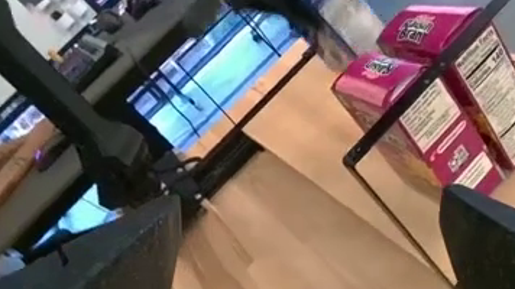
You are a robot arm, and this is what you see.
Centering the claw on the box near 423,29 means moving it 3.7 inches to the right and 0.2 inches up.
The z-distance from the camera to the box near 423,29 is 12.3 inches.
